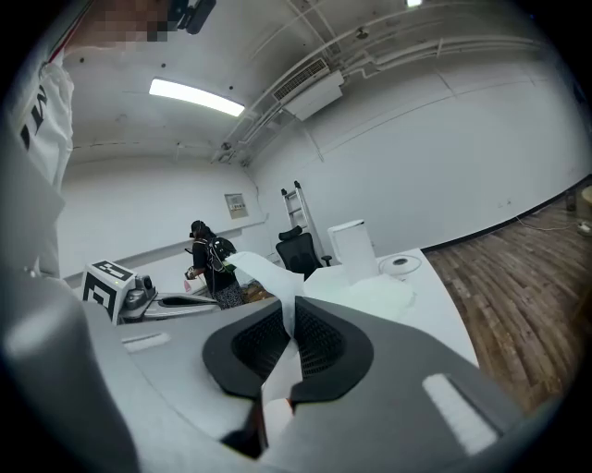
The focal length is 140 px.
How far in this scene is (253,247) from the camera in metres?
2.81

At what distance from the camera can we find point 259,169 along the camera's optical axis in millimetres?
2986

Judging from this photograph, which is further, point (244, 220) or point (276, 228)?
point (276, 228)

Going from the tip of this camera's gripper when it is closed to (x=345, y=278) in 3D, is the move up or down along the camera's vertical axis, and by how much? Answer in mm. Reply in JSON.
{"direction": "down", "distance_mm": 157}

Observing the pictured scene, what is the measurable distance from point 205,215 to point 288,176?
1.70 meters

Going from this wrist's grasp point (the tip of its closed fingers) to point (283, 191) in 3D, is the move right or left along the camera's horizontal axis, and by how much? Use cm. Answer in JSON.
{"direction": "left", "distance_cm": 23.9}

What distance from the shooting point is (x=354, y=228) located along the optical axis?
0.47 m

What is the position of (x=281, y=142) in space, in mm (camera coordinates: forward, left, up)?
(2520, 287, 1798)

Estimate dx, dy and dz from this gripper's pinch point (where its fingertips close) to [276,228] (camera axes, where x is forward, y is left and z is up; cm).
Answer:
(302.3, 44.3, 12.9)

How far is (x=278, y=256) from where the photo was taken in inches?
126.92

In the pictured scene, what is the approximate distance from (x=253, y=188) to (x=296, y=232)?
6.227 ft

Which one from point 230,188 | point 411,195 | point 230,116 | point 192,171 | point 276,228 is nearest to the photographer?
point 411,195

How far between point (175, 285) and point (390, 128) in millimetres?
3881

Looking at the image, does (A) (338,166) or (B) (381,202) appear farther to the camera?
(A) (338,166)

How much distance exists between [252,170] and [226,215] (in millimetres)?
1359

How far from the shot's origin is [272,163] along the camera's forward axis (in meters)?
2.76

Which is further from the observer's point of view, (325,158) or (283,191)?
(283,191)

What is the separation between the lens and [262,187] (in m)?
3.07

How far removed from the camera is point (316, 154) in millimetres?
2230

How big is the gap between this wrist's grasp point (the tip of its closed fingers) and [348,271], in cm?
47.1

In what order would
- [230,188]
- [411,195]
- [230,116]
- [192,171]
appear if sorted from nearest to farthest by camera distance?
[411,195]
[230,116]
[192,171]
[230,188]

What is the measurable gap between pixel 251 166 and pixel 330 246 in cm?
258.1

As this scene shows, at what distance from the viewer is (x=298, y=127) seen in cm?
225.8

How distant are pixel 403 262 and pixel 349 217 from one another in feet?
5.95

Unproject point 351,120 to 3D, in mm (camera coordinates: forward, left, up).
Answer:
(1765, -865, 1755)

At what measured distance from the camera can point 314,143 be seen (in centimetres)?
218.1

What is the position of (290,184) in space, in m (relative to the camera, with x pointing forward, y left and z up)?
(2.657, 0.099, 0.939)
